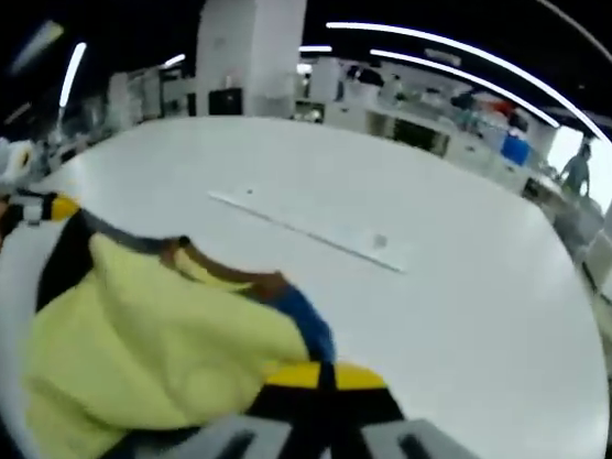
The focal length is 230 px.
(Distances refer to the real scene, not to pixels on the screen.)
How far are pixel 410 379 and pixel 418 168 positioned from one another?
20.36 inches

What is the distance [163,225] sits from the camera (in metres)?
0.276

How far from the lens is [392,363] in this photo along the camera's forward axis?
0.479ft

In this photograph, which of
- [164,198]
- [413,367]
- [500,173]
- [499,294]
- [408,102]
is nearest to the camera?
[413,367]

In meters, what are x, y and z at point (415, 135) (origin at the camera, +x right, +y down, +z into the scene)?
(1.396, -1.267, 2.613)

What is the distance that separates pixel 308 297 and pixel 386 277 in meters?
0.084

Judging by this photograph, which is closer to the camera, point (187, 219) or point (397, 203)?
point (187, 219)

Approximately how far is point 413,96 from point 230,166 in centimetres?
560.1

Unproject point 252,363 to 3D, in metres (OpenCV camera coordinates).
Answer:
(-0.033, 0.079, 0.119)

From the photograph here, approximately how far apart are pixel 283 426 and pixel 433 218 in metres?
0.354

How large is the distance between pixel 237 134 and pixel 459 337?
761 millimetres

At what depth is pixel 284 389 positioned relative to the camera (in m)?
0.075

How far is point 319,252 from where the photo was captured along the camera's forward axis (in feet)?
0.811

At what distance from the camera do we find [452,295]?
0.202m

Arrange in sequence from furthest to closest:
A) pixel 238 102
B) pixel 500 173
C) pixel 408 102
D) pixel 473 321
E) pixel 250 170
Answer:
pixel 408 102, pixel 238 102, pixel 500 173, pixel 250 170, pixel 473 321

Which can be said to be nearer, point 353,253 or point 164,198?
point 353,253

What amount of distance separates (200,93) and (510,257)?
3314 millimetres

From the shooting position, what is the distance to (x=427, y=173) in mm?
508

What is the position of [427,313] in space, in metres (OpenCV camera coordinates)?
(0.114, 0.077, 0.185)

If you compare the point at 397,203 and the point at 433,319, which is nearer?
the point at 433,319

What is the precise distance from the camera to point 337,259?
24.0cm

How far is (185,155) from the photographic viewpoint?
525 mm

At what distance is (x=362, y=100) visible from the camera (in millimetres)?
1930
